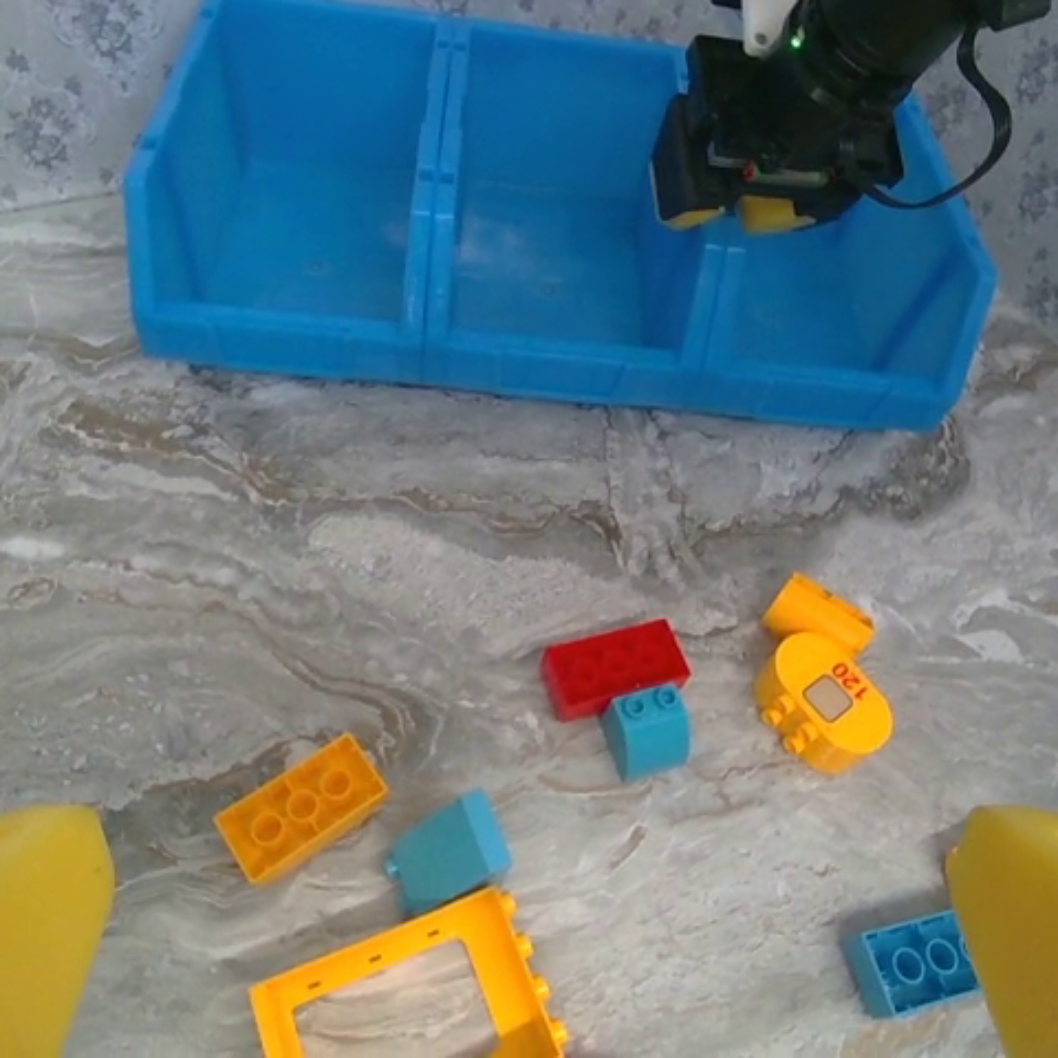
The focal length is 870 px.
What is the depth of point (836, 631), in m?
0.419
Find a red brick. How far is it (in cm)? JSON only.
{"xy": [616, 668], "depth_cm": 40.5}
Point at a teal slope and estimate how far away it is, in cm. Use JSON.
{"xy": [452, 847], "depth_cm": 33.6}
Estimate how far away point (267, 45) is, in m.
0.545
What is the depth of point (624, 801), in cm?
39.4
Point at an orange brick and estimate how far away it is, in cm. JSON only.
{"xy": [303, 805], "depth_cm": 35.6}
